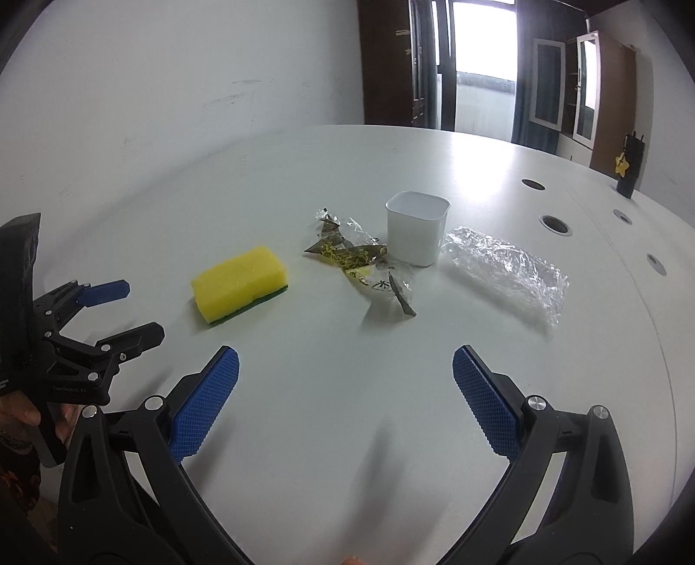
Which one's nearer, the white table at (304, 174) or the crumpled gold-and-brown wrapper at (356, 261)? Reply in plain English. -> Should be the crumpled gold-and-brown wrapper.
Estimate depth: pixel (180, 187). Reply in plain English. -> Roughly 59.3 centimeters from the viewpoint.
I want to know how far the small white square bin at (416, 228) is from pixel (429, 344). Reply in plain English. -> It's about 11.1 centimeters.
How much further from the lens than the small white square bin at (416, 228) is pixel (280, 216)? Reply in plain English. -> Depth difference is 13.9 centimeters.
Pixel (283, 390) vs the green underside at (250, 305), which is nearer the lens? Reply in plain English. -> It looks like pixel (283, 390) is nearer.
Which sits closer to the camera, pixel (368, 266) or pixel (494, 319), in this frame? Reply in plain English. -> Pixel (494, 319) sits closer.
